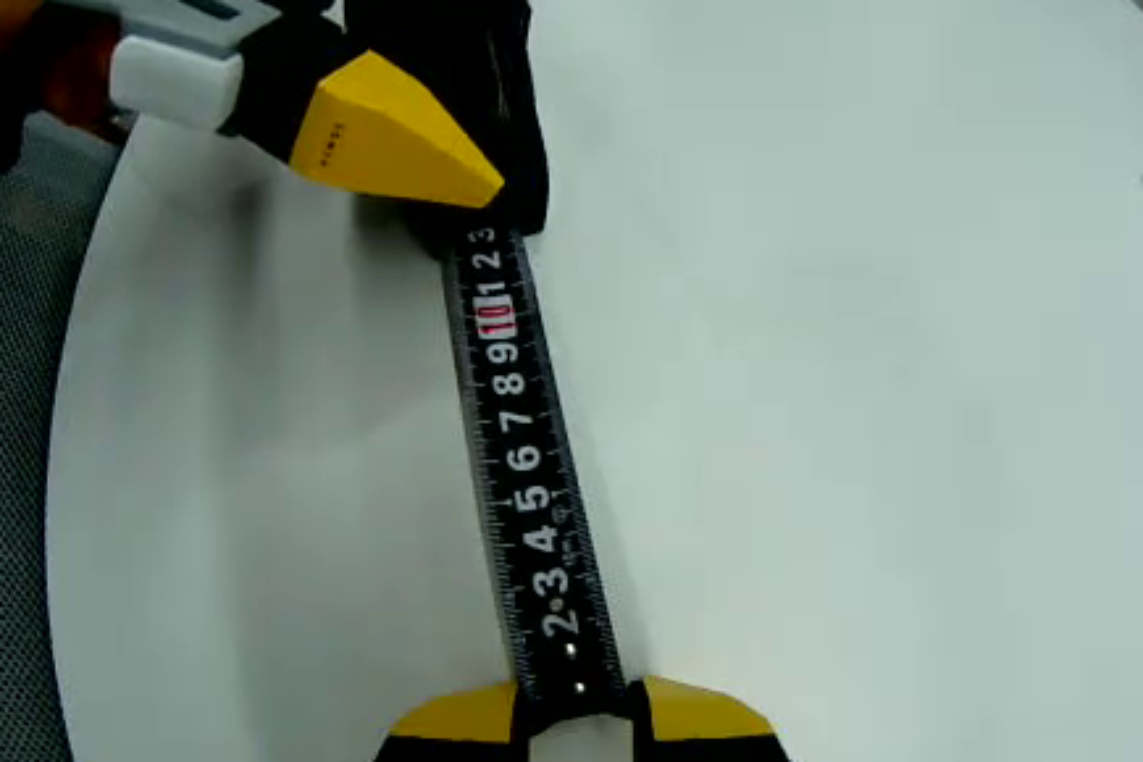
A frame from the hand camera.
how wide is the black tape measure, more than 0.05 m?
No
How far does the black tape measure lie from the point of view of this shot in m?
0.12
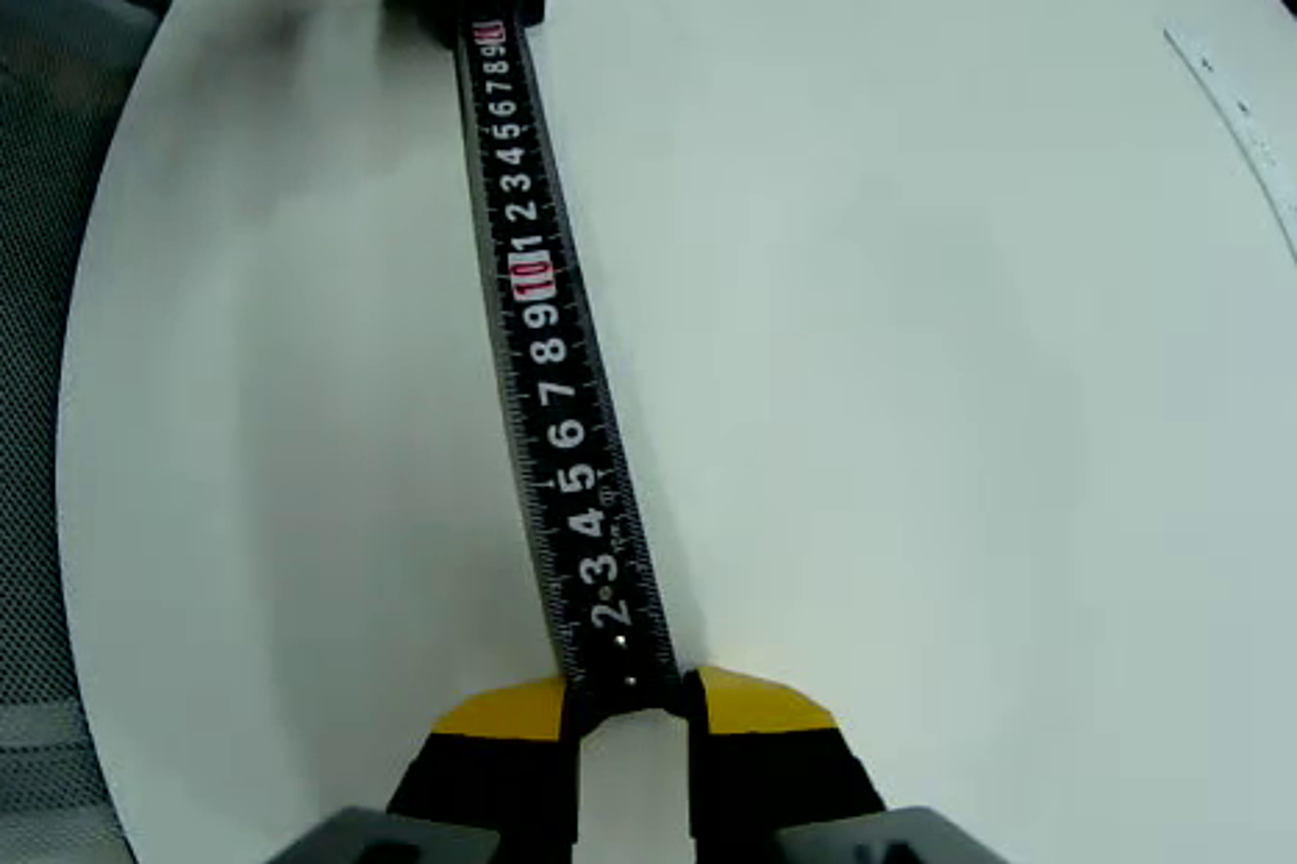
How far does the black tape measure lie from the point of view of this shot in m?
0.12
